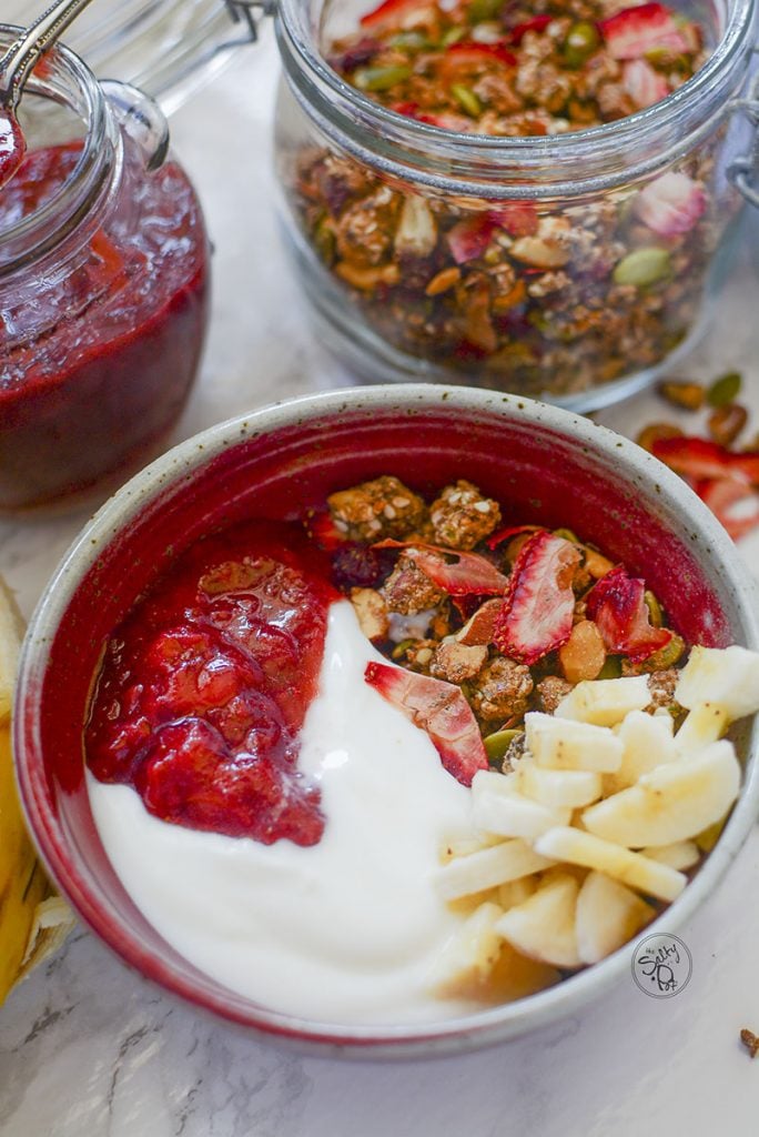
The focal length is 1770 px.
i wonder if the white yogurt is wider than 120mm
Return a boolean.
False
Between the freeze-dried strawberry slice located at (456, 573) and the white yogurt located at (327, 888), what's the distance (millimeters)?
About 77mm.
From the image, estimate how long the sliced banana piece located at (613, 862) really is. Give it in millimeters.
About 28mm.
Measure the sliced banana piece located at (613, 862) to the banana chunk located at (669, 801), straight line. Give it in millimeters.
About 15mm.
